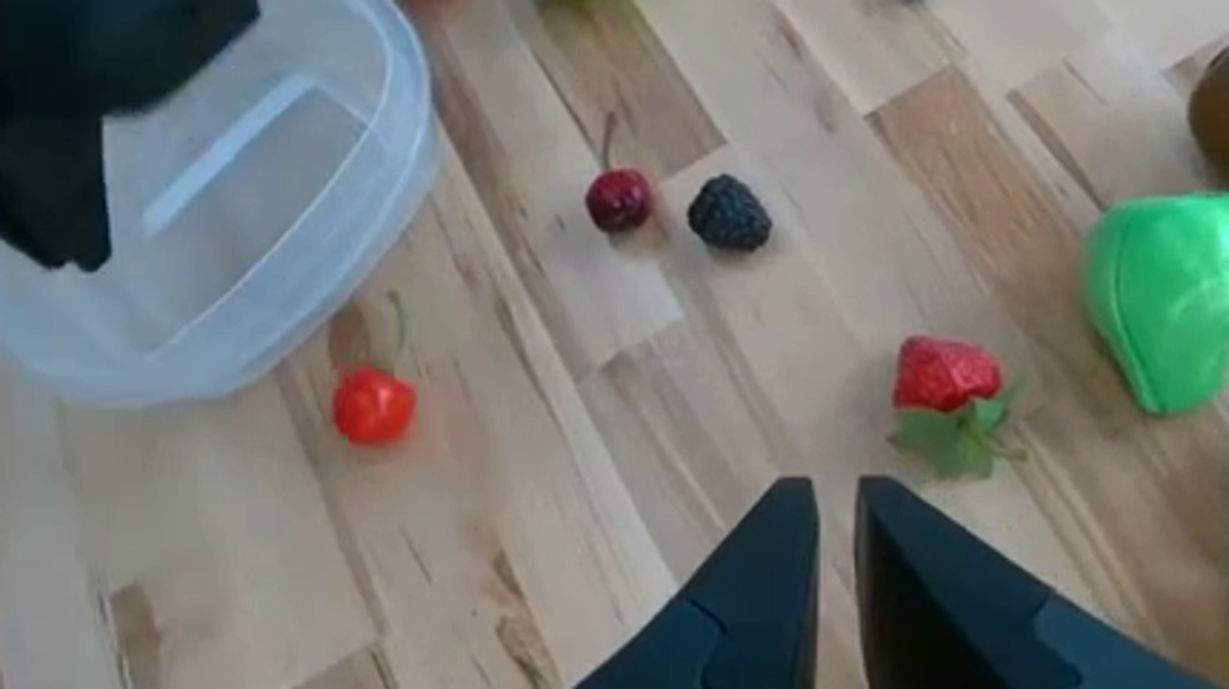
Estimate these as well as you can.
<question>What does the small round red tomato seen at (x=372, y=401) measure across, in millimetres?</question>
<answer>It measures about 26 millimetres.</answer>
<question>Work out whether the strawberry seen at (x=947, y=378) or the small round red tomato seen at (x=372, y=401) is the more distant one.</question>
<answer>The small round red tomato, it's more distant.</answer>
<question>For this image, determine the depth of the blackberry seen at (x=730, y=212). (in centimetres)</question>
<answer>It's roughly 30.2 centimetres from the lens.</answer>
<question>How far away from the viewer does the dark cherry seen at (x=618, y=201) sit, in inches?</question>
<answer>Estimated at 12.3 inches.</answer>
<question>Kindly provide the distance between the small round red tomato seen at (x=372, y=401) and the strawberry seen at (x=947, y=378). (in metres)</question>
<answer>Roughly 0.184 metres in a straight line.</answer>
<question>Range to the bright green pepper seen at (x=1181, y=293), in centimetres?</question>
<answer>Depth: 24.4 centimetres.</answer>
